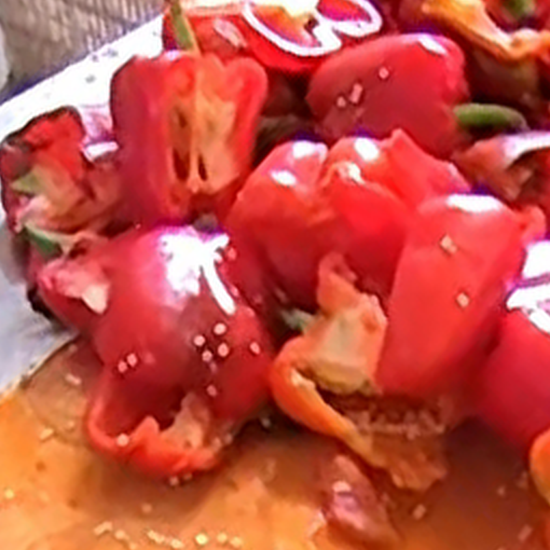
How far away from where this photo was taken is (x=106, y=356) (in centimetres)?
63.8

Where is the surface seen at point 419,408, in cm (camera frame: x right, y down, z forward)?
(6.4, 6.0, 59.3)

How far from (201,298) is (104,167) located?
16.3cm

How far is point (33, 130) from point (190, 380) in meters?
0.234

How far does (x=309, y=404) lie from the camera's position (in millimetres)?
604

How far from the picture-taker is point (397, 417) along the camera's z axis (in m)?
0.600

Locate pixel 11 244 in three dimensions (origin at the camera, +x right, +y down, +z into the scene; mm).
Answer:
(-152, -18, 753)

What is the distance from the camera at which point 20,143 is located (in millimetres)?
770

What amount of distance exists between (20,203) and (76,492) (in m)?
0.224

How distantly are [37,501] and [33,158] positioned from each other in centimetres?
24.9

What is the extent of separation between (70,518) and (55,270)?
0.502 feet

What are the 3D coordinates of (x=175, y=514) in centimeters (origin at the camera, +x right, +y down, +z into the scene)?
(-4.4, 10.7, 58.1)

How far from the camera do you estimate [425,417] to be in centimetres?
59.9

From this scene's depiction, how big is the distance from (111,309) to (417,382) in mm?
163

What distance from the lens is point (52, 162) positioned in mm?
765

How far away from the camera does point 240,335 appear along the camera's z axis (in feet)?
2.019

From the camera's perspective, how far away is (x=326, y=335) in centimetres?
60.7

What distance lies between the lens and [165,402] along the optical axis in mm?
609
